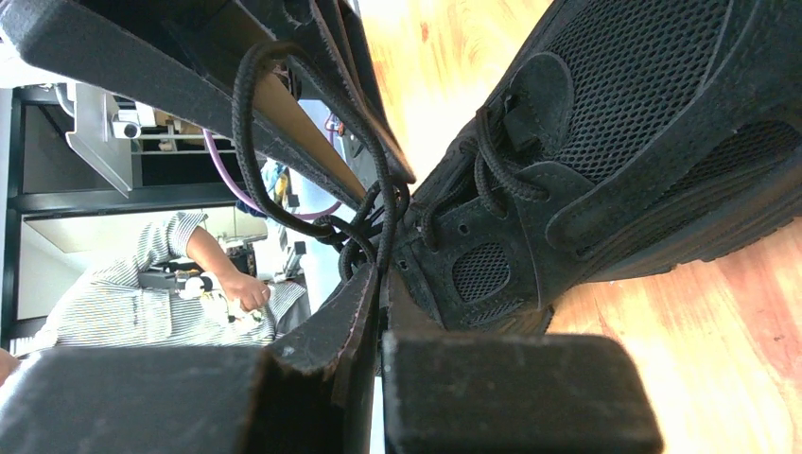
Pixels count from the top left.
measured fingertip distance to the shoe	8.3cm
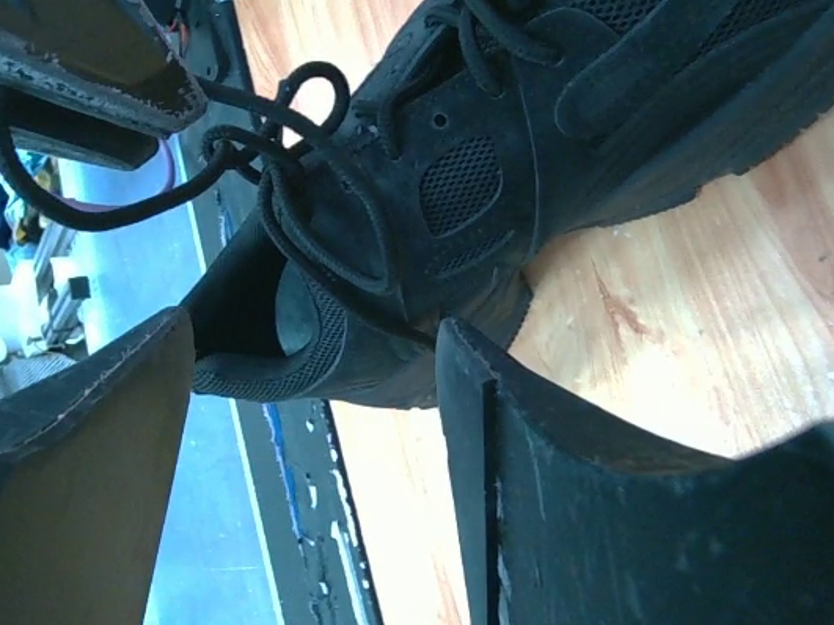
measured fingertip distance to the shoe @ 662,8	10.0cm
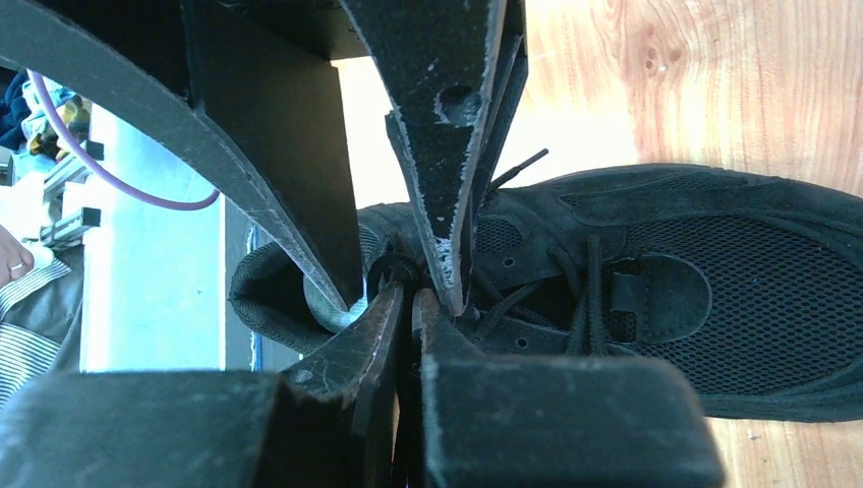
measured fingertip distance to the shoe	8.8cm
